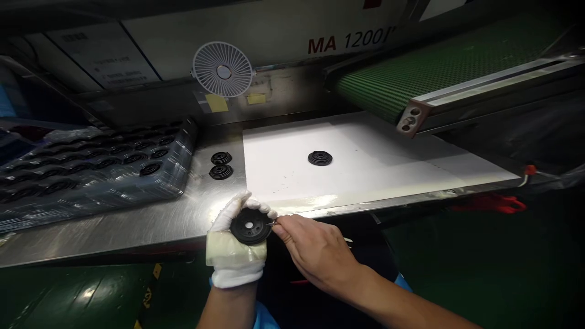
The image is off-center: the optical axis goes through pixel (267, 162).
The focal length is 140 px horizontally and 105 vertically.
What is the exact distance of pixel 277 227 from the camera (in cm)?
20.8

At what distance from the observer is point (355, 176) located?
0.335 m

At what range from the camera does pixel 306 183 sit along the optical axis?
13.39 inches

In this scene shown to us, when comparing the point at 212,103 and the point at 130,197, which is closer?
the point at 130,197

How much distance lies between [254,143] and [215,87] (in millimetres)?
236

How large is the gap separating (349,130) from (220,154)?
446mm

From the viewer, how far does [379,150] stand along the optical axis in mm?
398

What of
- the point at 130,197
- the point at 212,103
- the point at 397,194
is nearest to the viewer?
the point at 397,194

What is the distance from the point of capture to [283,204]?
307 mm

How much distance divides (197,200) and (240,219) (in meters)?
0.172

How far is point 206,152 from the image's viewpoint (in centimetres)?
50.2

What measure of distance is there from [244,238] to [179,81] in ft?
2.324

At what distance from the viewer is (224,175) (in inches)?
15.06

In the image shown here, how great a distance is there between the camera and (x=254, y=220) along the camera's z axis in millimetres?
229

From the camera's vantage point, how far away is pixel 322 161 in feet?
1.237

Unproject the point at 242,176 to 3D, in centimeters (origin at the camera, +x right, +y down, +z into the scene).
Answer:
(-6.7, 4.9, 38.4)

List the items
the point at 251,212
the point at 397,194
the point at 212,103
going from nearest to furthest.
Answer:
the point at 251,212, the point at 397,194, the point at 212,103

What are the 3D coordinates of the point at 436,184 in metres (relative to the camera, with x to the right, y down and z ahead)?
(0.354, 0.062, 0.301)

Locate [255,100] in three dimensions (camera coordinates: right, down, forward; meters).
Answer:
(-0.047, -0.328, 0.575)

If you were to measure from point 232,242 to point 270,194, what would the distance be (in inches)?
6.39

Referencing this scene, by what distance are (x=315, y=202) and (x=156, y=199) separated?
0.374m
